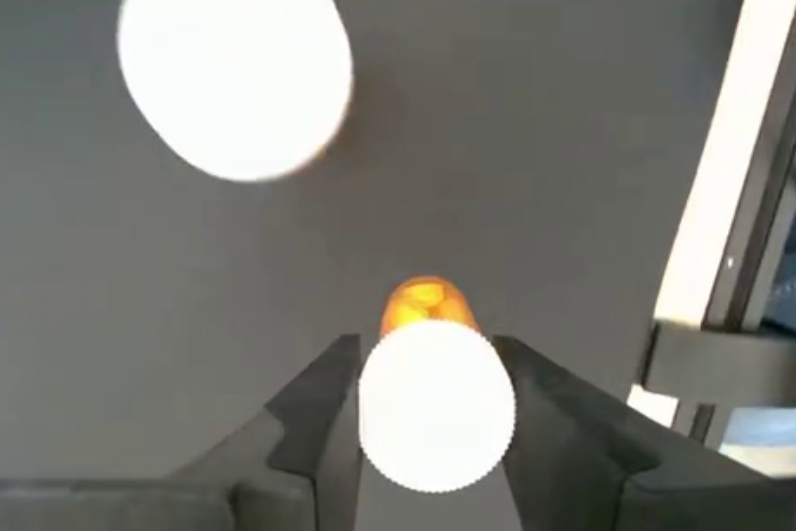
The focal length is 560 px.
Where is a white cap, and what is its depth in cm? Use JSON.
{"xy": [434, 380], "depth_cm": 8.6}
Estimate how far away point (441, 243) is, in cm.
18.3
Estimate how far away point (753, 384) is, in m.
0.186
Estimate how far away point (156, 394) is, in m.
0.194
